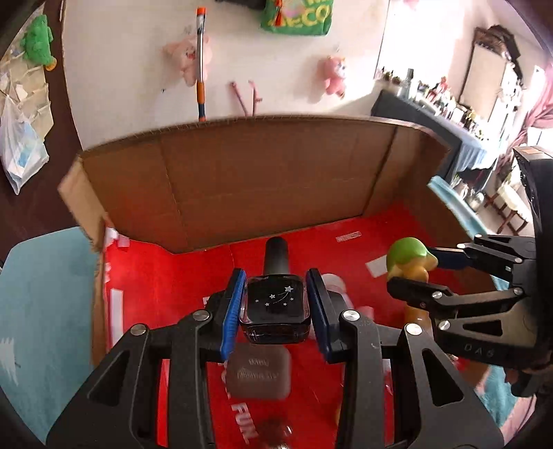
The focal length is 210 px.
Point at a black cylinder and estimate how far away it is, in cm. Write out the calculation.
Position in the image: (275, 264)
Opposite edges: (265, 255), (288, 255)
Size in pixels = 288 − 265 = 23 px
Actual size ≈ 1.4 cm
Distance = focal length × actual size ÷ size in pixels = 210 × 1.4 ÷ 23 = 12.8 cm
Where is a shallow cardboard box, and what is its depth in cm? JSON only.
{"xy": [187, 187], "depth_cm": 15.8}
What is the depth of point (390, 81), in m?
1.042
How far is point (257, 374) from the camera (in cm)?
12.7
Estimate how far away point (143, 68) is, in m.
0.639
